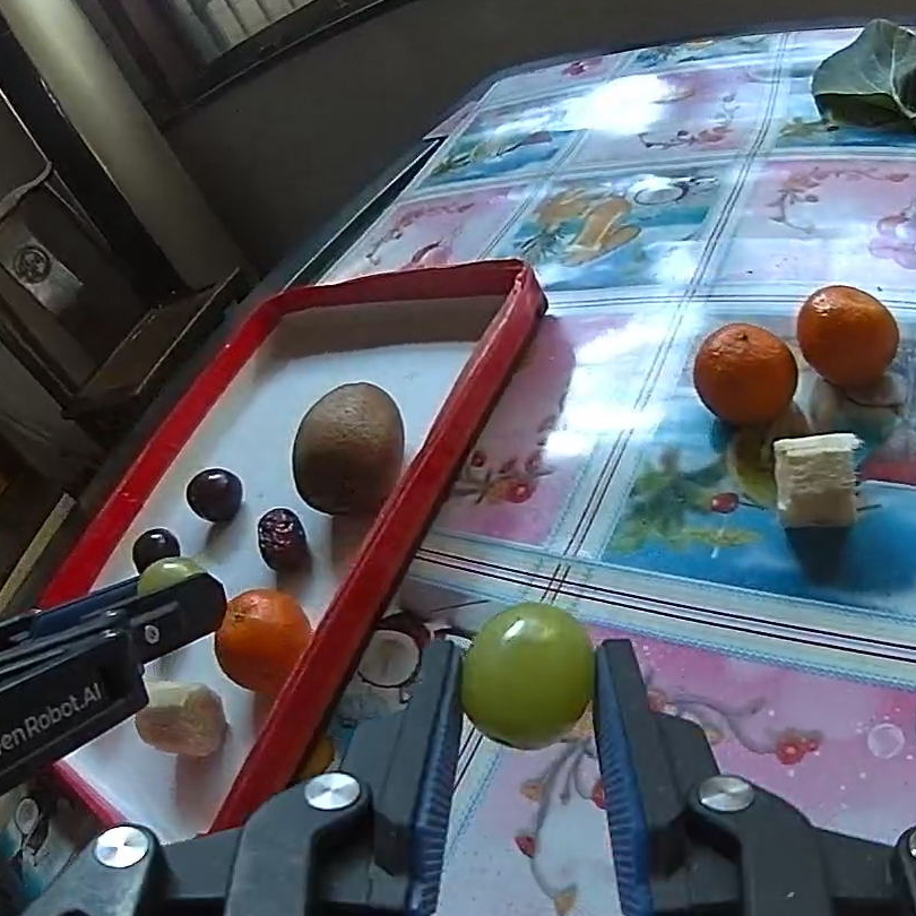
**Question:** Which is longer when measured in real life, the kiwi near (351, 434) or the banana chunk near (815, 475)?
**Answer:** The kiwi.

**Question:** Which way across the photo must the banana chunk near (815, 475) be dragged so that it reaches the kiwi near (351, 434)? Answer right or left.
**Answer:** Left.

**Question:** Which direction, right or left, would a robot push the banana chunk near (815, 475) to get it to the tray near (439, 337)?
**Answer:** Left.

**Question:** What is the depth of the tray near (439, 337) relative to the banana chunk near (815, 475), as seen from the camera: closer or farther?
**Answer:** Farther.

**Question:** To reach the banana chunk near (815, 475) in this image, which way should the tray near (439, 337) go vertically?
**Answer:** Down.

